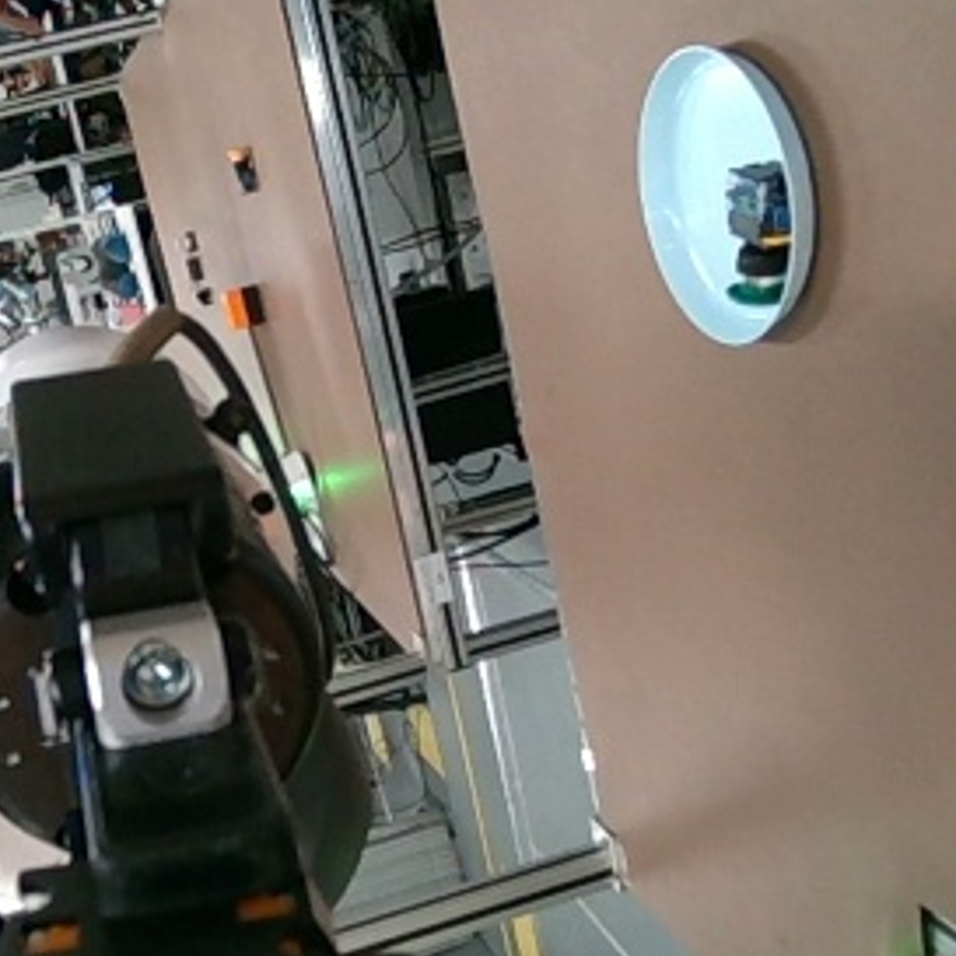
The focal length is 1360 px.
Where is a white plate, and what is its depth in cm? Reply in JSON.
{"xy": [716, 113], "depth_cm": 83.1}
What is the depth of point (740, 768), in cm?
109.2
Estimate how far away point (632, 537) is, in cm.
118.2
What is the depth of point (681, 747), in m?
1.208
